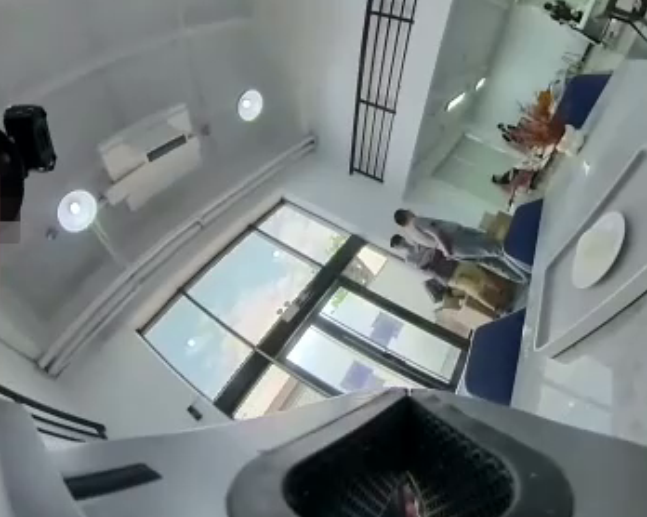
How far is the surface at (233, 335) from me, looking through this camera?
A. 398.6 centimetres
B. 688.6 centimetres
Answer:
A. 398.6 centimetres
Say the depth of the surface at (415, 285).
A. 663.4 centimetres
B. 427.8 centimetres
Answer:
B. 427.8 centimetres
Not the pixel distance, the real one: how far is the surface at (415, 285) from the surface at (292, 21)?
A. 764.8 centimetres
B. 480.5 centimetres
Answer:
B. 480.5 centimetres
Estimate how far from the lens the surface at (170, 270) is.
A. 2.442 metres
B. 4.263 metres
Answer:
B. 4.263 metres
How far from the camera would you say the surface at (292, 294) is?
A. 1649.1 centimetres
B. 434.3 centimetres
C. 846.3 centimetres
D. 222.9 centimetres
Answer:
B. 434.3 centimetres
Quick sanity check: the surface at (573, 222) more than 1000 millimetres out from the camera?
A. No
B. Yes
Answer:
A. No
